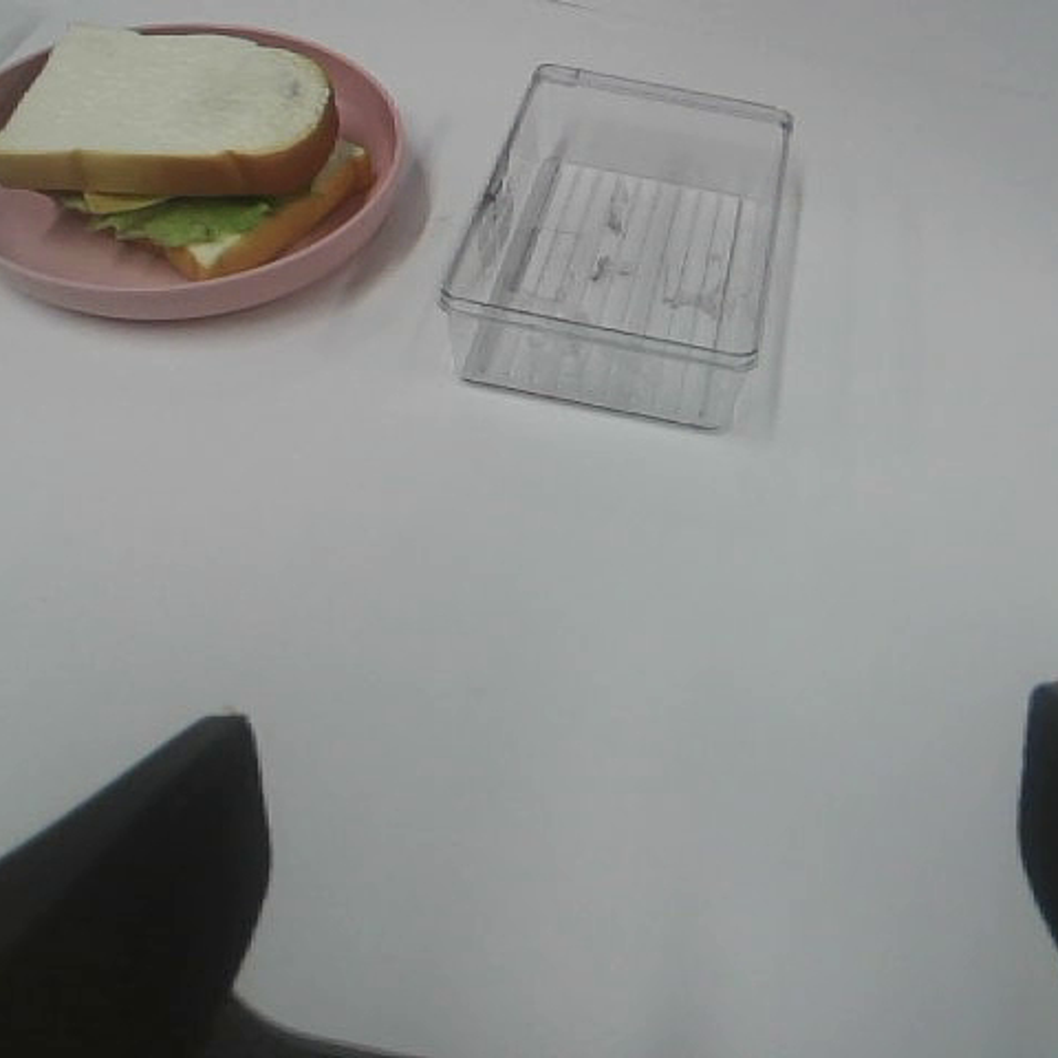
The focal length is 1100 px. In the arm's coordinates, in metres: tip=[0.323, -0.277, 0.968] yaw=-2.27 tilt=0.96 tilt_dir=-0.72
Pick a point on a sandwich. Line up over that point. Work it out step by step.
Sandwich: pixel (177, 148)
Where the gripper would land: below the image
Error right in the image ≈ -0.179 m
Error up in the image ≈ 0.342 m
Image right, in the arm's axes = (cos(yaw), sin(yaw)) = (cos(-2.27), sin(-2.27)) = (-0.644, -0.765)
Image up, in the arm's axes = (-sin(yaw), cos(yaw)) = (0.765, -0.644)
Move = error right · image right + error up · image up = -0.179 · (-0.644, -0.765) + 0.342 · (0.765, -0.644) = (0.377, -0.083) m
Goal = tip + move = (0.323, -0.277) + (0.377, -0.083) = (0.700, -0.360) m
Distance to move = √(0.377² + (-0.083)²) = 0.386 m
Lined up before moving (within 0.02 m)? 0.386 ≥ 0.02, so no
